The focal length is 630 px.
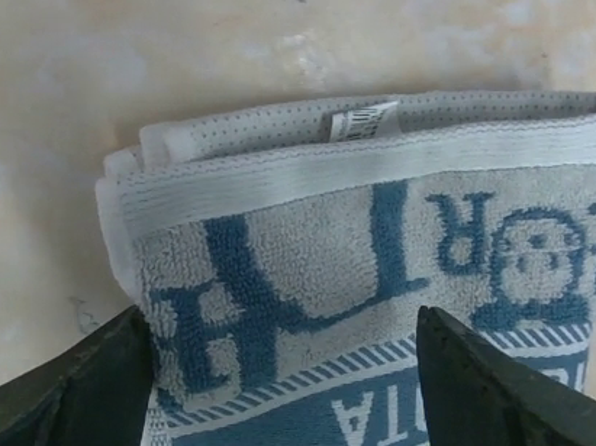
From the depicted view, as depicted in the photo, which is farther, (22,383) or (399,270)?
(399,270)

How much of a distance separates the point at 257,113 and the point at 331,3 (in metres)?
0.033

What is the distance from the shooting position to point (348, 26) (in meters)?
0.152

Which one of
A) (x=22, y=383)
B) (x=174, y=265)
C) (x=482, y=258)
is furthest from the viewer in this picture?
(x=482, y=258)

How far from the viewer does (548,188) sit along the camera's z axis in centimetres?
15.6

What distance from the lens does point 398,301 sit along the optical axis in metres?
0.153

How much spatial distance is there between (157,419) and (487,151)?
9.9 cm

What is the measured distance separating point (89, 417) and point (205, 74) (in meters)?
0.080

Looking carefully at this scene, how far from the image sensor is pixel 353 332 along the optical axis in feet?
0.494

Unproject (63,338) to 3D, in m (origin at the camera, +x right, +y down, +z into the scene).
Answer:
(-0.056, 0.027, 0.146)

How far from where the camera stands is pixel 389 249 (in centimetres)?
14.9

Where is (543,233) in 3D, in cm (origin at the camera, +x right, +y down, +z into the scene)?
(6.2, 0.3, 15.9)

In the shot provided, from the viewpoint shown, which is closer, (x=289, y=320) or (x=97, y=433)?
(x=97, y=433)

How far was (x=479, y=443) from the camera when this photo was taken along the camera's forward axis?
10.2 centimetres

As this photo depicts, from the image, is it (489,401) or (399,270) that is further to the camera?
(399,270)

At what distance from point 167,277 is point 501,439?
0.245 feet

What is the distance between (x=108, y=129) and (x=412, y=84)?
0.076 m

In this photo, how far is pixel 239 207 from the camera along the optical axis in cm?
13.4

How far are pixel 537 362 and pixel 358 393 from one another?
0.169 ft

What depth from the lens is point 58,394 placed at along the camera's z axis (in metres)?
0.090

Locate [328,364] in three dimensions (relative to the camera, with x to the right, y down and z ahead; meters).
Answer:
(0.007, 0.034, 0.150)

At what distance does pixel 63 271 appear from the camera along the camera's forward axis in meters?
0.143

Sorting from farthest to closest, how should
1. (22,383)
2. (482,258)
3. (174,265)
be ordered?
(482,258)
(174,265)
(22,383)
